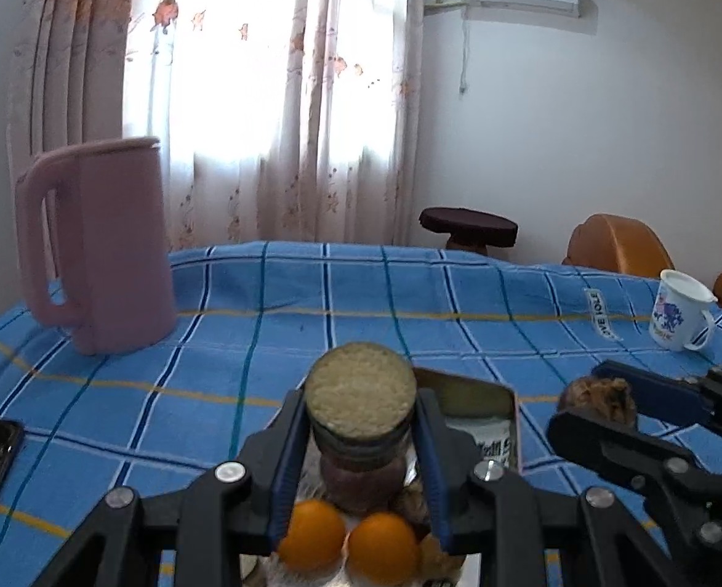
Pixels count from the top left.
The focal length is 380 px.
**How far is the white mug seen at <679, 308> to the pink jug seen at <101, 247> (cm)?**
It comes to 70.3 cm.

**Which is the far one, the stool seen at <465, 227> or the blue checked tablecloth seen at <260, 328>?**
The stool is the farther one.

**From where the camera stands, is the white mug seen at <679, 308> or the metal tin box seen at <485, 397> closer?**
It's the metal tin box.

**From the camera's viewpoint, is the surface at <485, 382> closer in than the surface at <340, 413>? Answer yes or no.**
No.

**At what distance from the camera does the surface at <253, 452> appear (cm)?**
Around 8.5 cm.

